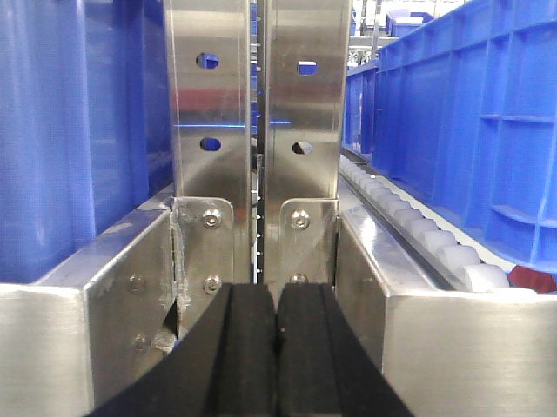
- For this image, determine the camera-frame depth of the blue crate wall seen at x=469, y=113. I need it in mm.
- That's 292 millimeters.
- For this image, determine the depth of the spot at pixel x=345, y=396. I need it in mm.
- Approximately 67 millimeters.
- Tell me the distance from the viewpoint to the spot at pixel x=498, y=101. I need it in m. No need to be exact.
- Maybe 0.26 meters.
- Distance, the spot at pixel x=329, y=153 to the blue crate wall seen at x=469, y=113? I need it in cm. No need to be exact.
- My estimate is 11 centimeters.
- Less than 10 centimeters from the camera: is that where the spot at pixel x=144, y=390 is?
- yes
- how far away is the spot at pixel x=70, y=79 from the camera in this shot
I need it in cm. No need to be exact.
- The camera is 20 centimeters from the spot at pixel x=70, y=79.
